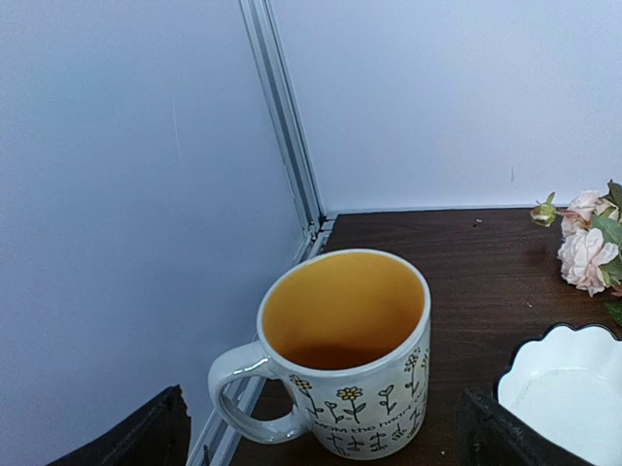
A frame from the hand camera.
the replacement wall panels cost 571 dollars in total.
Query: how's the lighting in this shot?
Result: a bit dim, with a cool bluish tint
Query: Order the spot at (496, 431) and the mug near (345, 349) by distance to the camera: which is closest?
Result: The spot at (496, 431) is closer to the camera.
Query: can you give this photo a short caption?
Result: a flower-patterned mug sits on a dark wooden surface near a scalloped white dish and some pale pink flowers.
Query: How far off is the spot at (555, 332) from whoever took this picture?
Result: The camera is 0.185 m from the spot at (555, 332).
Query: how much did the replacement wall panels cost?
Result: the replacement wall panels cost 571 dollars.
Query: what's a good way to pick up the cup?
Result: grip it by the handle, keeping it upright
